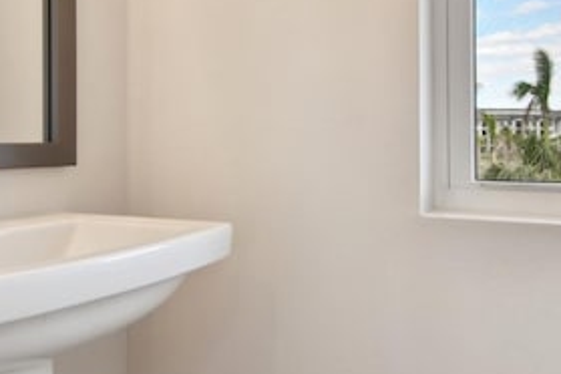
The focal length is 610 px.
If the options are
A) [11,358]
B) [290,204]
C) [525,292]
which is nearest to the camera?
[11,358]

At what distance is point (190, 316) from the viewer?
1.36 m

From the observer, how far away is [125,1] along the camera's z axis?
4.53ft

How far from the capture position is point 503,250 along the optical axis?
1.00 meters

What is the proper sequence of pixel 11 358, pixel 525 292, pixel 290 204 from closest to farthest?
pixel 11 358, pixel 525 292, pixel 290 204

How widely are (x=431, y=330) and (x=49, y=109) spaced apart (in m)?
0.86

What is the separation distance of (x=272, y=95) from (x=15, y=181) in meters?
0.53

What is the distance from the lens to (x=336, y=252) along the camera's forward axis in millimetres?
1163

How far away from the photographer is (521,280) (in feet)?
3.24

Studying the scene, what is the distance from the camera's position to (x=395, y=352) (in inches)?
43.9

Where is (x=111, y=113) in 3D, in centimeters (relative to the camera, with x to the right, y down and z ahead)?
(-38, -17, 137)

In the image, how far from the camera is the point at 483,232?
3.31ft

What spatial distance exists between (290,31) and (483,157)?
43 cm

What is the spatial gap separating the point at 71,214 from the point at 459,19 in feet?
2.77

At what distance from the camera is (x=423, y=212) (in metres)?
1.07

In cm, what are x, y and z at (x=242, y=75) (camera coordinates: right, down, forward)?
(-8, -23, 123)

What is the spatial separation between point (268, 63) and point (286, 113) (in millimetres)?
108

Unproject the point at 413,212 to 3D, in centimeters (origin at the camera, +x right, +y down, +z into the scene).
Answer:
(23, 4, 107)

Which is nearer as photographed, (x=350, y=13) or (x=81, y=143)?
(x=350, y=13)

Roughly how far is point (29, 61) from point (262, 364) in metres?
0.77

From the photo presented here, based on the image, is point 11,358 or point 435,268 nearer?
point 11,358

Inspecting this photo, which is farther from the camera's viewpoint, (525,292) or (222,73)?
(222,73)

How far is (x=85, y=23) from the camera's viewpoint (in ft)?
4.29
